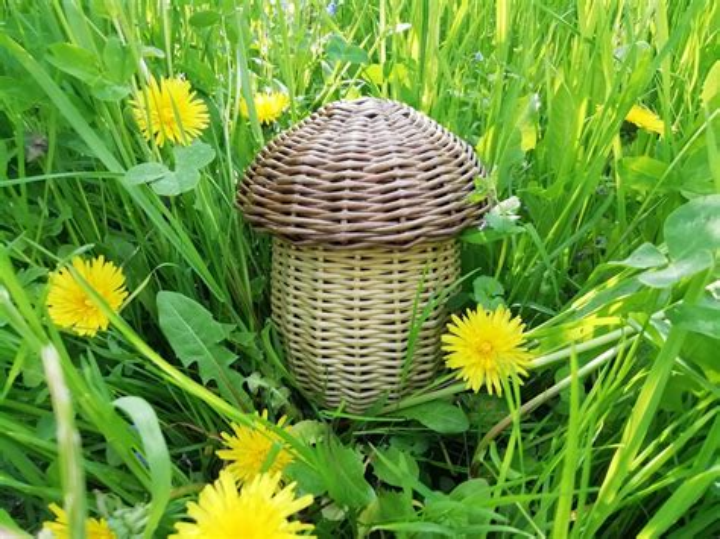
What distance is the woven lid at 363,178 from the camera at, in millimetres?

597 mm

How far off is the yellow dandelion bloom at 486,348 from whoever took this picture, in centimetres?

58.8 cm

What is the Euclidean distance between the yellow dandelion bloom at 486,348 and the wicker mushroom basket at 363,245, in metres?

0.076 m

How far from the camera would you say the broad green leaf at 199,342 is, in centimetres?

61.1 cm

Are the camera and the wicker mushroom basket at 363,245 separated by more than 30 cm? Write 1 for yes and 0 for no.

1

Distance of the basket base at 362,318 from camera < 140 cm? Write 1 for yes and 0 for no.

1

